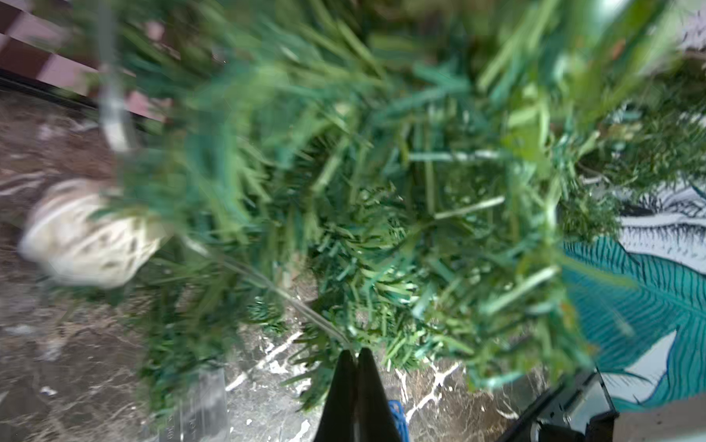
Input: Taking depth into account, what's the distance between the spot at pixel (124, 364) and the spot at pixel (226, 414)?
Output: 10.1 centimeters
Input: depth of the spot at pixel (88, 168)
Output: 26.4 centimeters
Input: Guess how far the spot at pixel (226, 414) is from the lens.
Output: 26.3 centimeters
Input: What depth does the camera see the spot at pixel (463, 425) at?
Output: 39.6 centimeters
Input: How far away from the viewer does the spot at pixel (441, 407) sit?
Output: 38.6 centimeters
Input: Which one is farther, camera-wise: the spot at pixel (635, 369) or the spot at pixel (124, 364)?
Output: The spot at pixel (635, 369)
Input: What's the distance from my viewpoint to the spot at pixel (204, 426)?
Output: 25.3 centimeters
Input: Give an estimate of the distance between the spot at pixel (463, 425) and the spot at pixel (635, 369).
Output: 47.9 centimeters
